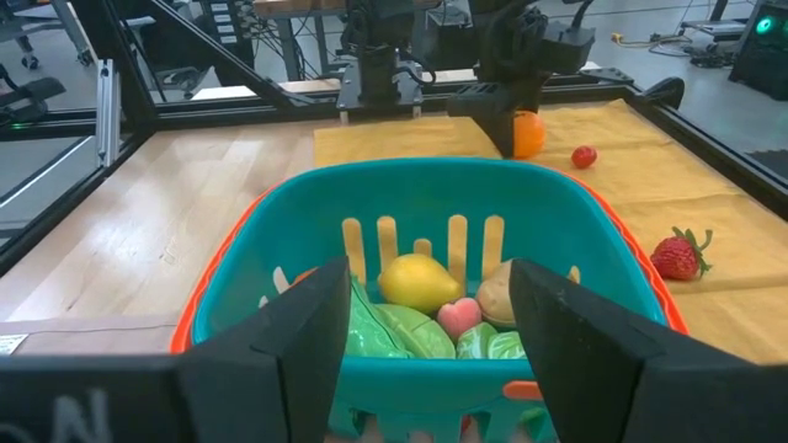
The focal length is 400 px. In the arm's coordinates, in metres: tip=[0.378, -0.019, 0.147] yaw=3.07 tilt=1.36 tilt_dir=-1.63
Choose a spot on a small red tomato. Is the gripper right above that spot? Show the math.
Small red tomato: at (584, 155)
Going straight down, the gripper lands: below the picture
Offset right in the picture: about 0.188 m
Offset up in the picture: about 0.323 m
Picture right, in the arm's axes = (cos(yaw), sin(yaw)) = (cos(3.07), sin(3.07)) = (-0.997, 0.072)
Picture up, in the arm's axes = (-sin(yaw), cos(yaw)) = (-0.072, -0.997)
Move = offset right * picture right + offset up * picture up = 0.188 * (-0.997, 0.072) + 0.323 * (-0.072, -0.997) = (-0.211, -0.308) m
New position = tip + move = (0.378, -0.019) + (-0.211, -0.308) = (0.167, -0.327) m
Length of the move = sqrt((-0.211)^2 + (-0.308)^2) = 0.373 m
Lined up (within 0.02 m)? 0.373 >= 0.02, so no
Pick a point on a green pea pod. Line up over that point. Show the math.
Green pea pod: at (474, 339)
Going straight down, the gripper lands: below the picture
Offset right in the picture: about 0.030 m
Offset up in the picture: about 0.077 m
Picture right, in the arm's axes = (cos(yaw), sin(yaw)) = (cos(3.07), sin(3.07)) = (-0.997, 0.072)
Picture up, in the arm's axes = (-sin(yaw), cos(yaw)) = (-0.072, -0.997)
Move = offset right * picture right + offset up * picture up = 0.030 * (-0.997, 0.072) + 0.077 * (-0.072, -0.997) = (-0.035, -0.075) m
New position = tip + move = (0.378, -0.019) + (-0.035, -0.075) = (0.343, -0.094) m
Length of the move = sqrt((-0.035)^2 + (-0.075)^2) = 0.083 m
Already lined up (within 0.02 m)? 0.083 >= 0.02, so no
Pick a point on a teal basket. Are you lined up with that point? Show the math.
Teal basket: at (420, 394)
Going straight down, the gripper lands: below the picture
Offset right in the picture: about -0.004 m
Offset up in the picture: about 0.012 m
Picture right, in the arm's axes = (cos(yaw), sin(yaw)) = (cos(3.07), sin(3.07)) = (-0.997, 0.072)
Picture up, in the arm's axes = (-sin(yaw), cos(yaw)) = (-0.072, -0.997)
Move = offset right * picture right + offset up * picture up = -0.004 * (-0.997, 0.072) + 0.012 * (-0.072, -0.997) = (0.003, -0.012) m
New position = tip + move = (0.378, -0.019) + (0.003, -0.012) = (0.381, -0.031) m
Length of the move = sqrt(0.003^2 + (-0.012)^2) = 0.012 m
Lined up (within 0.02 m)? 0.012 < 0.02, so yes
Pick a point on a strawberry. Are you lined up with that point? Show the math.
Strawberry: at (677, 257)
Going straight down, the gripper lands: below the picture
Offset right in the picture: about 0.196 m
Offset up in the picture: about 0.157 m
Picture right, in the arm's axes = (cos(yaw), sin(yaw)) = (cos(3.07), sin(3.07)) = (-0.997, 0.072)
Picture up, in the arm's axes = (-sin(yaw), cos(yaw)) = (-0.072, -0.997)
Move = offset right * picture right + offset up * picture up = 0.196 * (-0.997, 0.072) + 0.157 * (-0.072, -0.997) = (-0.207, -0.142) m
New position = tip + move = (0.378, -0.019) + (-0.207, -0.142) = (0.171, -0.161) m
Length of the move = sqrt((-0.207)^2 + (-0.142)^2) = 0.251 m
Lined up (within 0.02 m)? 0.251 >= 0.02, so no
